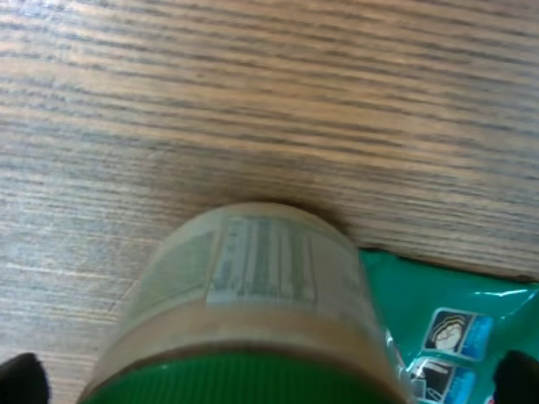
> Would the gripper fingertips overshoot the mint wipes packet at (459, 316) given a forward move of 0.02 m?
no
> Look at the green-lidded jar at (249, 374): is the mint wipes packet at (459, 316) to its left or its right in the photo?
right
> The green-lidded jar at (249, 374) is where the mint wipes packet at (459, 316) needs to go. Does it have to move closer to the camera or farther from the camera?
closer
